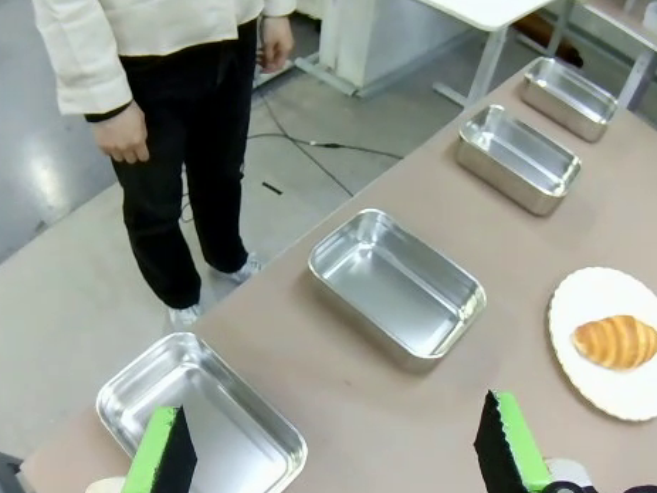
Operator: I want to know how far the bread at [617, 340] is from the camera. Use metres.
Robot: 0.556 metres
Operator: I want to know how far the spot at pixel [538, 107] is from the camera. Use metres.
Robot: 0.882 metres
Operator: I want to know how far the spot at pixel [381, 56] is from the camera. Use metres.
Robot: 2.290 metres
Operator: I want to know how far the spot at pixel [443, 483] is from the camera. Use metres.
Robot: 0.474 metres
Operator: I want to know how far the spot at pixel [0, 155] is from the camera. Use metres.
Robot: 1.934 metres
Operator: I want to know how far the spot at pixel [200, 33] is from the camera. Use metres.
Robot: 0.770 metres
